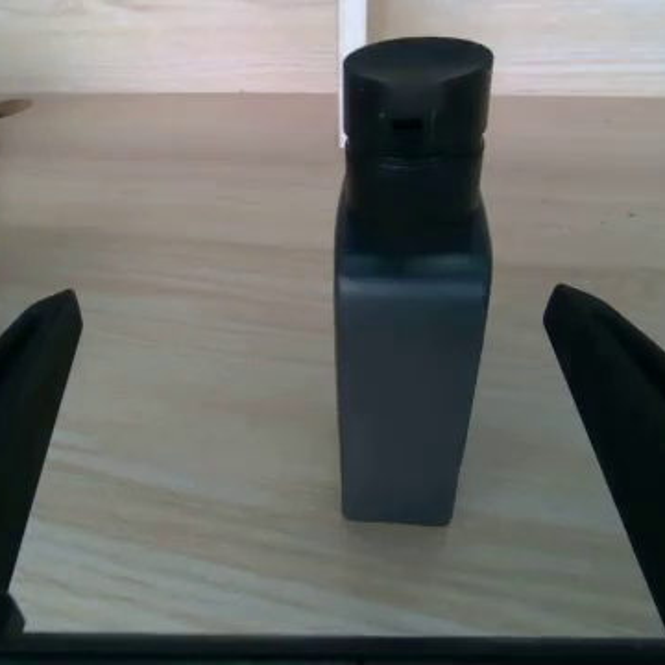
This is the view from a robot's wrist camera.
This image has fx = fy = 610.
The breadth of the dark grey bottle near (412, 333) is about three centimetres.
